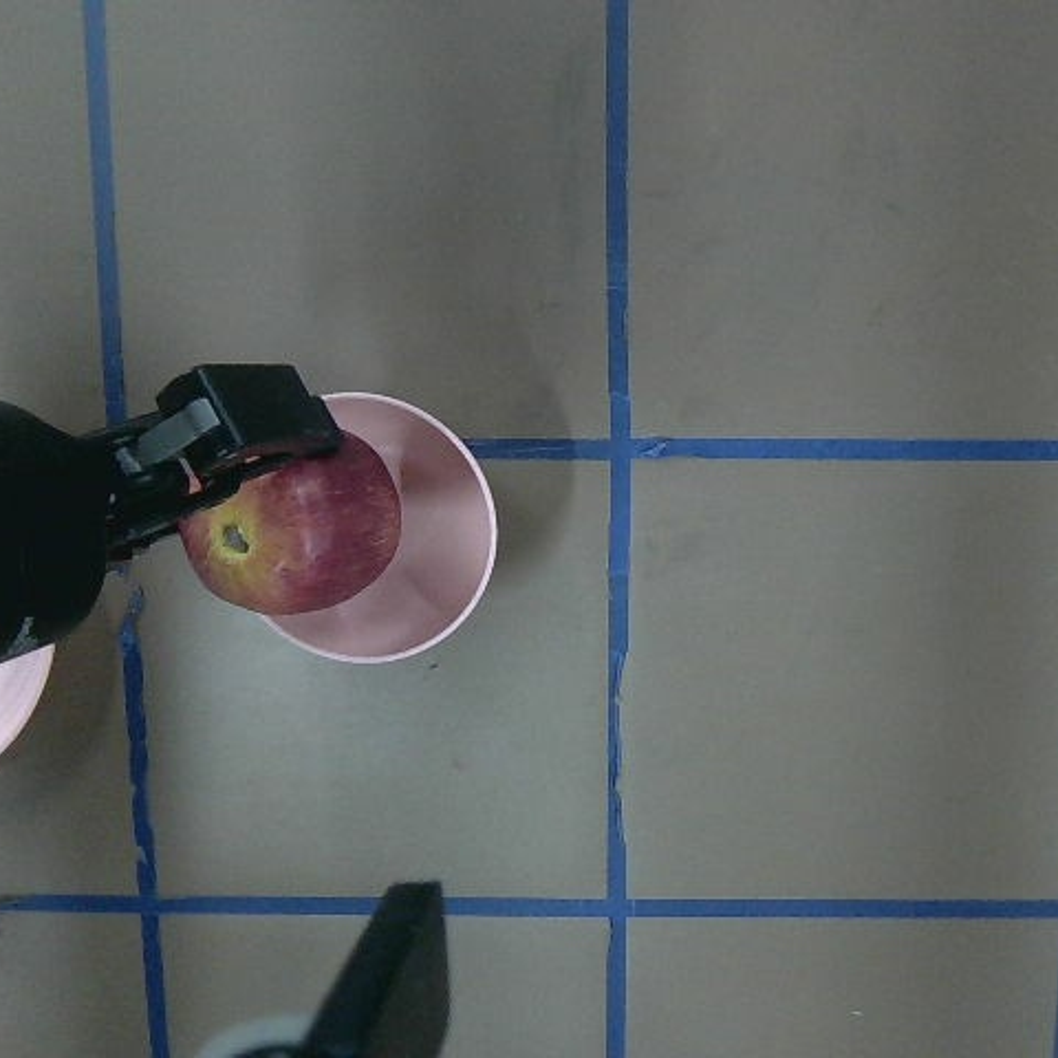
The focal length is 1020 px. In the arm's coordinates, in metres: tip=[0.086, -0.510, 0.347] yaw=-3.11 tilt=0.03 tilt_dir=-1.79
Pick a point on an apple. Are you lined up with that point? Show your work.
Apple: pixel (305, 534)
Where the gripper would land: (700, 593)
Gap right in the picture ≈ -0.152 m
Gap up in the picture ≈ 0.043 m
Picture right, in the arm's axes = (cos(yaw), sin(yaw)) = (cos(-3.11), sin(-3.11)) = (-1.000, -0.032)
Picture up, in the arm's axes = (-sin(yaw), cos(yaw)) = (0.032, -1.000)
Move = gap right × picture right + gap up × picture up = -0.152 × (-1.000, -0.032) + 0.043 × (0.032, -1.000) = (0.153, -0.038) m
Target = tip + move = (0.086, -0.510) + (0.153, -0.038) = (0.239, -0.548) m
Distance to move = √(0.153² + (-0.038)²) = 0.158 m
Lined up (within 0.02 m)? 0.158 ≥ 0.02, so no
